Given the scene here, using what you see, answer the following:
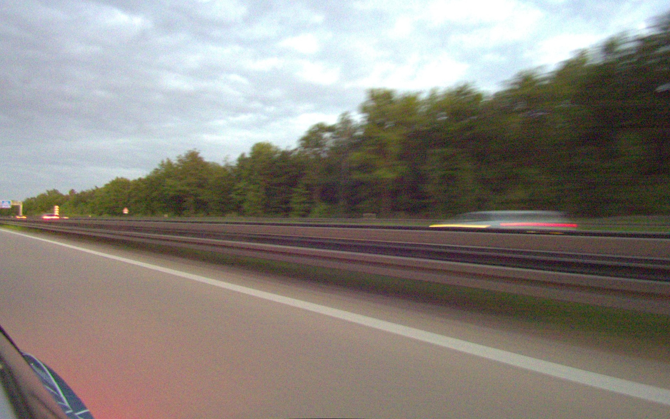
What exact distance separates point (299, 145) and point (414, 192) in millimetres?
22018

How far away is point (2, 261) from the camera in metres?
11.6

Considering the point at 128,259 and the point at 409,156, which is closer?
the point at 128,259

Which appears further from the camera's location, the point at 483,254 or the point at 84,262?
the point at 84,262

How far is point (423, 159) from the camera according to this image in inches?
1955

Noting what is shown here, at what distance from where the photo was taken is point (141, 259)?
1165 centimetres

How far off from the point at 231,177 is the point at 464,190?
50.3 metres

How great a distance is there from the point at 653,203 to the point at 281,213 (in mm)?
51455

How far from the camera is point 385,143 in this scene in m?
41.9

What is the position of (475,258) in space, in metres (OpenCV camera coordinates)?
(2.78, 0.93, 6.66)

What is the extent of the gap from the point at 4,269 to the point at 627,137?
1531 inches

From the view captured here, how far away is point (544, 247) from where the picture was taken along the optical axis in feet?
13.9

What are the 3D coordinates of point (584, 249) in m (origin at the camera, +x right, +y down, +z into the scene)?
(2.89, 0.45, 3.95)

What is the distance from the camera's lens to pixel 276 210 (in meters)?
72.8

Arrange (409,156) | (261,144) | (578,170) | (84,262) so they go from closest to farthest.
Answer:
(84,262) → (578,170) → (409,156) → (261,144)

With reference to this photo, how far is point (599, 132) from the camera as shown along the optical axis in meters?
33.0

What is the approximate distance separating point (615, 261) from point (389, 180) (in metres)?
39.4

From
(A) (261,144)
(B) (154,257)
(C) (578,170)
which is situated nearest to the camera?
(B) (154,257)

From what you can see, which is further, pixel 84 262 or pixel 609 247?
pixel 84 262

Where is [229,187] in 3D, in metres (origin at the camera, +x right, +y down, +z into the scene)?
(-21.57, -4.29, 75.12)

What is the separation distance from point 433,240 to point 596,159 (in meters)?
36.8

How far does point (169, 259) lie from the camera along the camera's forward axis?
1136 cm

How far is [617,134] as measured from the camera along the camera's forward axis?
32.2 meters
